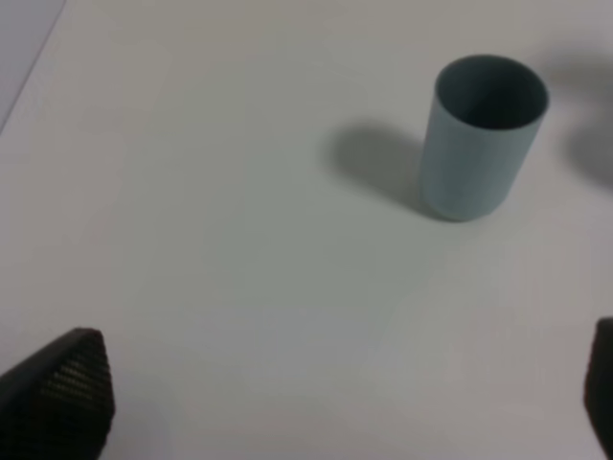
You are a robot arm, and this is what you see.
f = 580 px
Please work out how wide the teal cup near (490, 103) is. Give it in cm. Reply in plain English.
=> From the image, the width of the teal cup near (490, 103) is estimated at 6.3 cm.
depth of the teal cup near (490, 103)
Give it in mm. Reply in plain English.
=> The teal cup near (490, 103) is at a depth of 389 mm.
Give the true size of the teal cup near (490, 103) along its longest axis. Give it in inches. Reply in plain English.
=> The estimated length of the teal cup near (490, 103) is 4.4 in.
